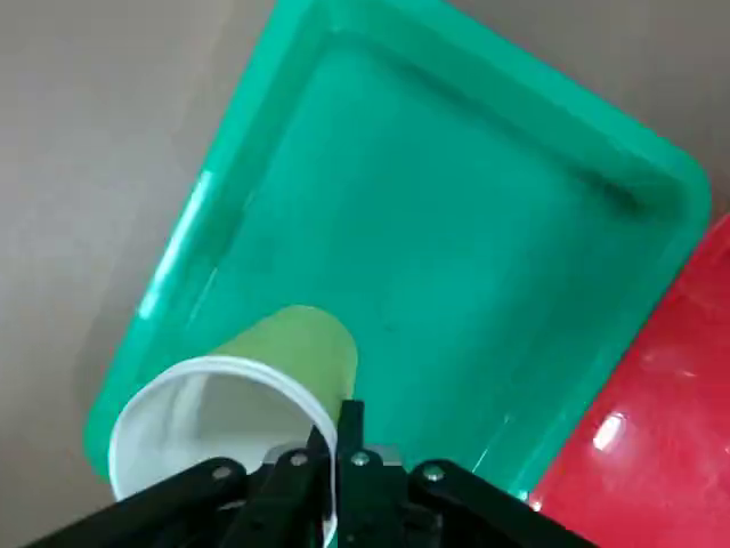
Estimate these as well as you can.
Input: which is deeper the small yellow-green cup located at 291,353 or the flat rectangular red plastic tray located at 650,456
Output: flat rectangular red plastic tray
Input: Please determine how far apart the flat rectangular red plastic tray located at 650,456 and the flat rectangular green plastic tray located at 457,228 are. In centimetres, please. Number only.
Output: 20.5
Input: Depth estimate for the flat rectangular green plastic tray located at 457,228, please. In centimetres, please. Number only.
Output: 26.9
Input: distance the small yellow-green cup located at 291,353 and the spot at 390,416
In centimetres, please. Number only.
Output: 16.5
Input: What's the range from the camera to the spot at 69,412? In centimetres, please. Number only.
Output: 28.6
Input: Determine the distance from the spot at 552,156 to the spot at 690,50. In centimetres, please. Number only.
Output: 9.7
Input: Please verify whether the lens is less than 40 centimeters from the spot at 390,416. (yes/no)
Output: Yes.
